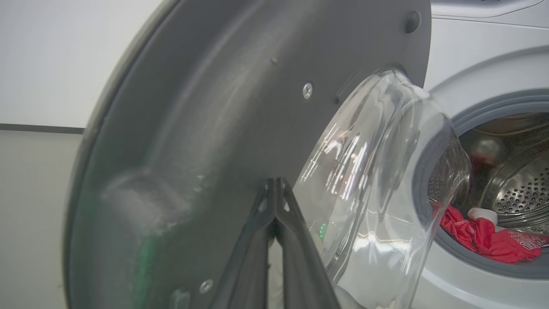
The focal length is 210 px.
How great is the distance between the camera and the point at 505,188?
0.57 metres

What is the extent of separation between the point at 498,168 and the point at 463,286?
385 mm

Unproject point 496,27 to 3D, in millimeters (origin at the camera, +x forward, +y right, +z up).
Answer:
(278, 321, 175)

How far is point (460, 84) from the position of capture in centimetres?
33.2

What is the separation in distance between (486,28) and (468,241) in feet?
1.28

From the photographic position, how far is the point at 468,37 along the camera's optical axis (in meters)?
0.30

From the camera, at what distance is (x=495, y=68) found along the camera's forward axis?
0.982 feet

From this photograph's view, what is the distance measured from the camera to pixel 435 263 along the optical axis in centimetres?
42.5

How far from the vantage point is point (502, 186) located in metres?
0.57

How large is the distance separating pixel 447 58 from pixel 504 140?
43.6 centimetres

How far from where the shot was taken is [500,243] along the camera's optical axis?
0.37 m

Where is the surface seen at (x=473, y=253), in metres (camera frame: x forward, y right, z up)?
(0.380, 0.384, -0.202)

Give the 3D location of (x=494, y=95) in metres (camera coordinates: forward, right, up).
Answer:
(0.309, 0.345, 0.084)

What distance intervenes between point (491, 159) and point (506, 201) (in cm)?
13.3

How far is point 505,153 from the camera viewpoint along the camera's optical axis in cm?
54.9

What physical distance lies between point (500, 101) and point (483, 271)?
32.5 cm

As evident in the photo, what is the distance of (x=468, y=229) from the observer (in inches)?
16.23

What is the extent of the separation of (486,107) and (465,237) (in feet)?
0.87
